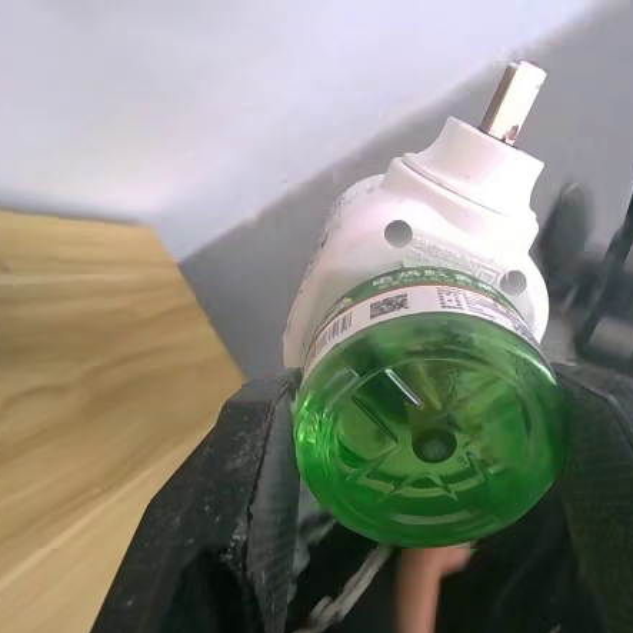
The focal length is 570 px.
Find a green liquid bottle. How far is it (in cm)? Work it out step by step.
Position in the image: (430, 415)
Opposite edges: (429, 267), (429, 546)
Apparent size = 546 - 267 = 279 px
Actual size ~ 4.6 cm
Depth = focal length * actual size / apparent size = 570 * 4.6 / 279 = 9.4 cm
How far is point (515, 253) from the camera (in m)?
0.115
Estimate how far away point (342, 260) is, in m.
0.112
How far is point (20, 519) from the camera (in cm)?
26.1
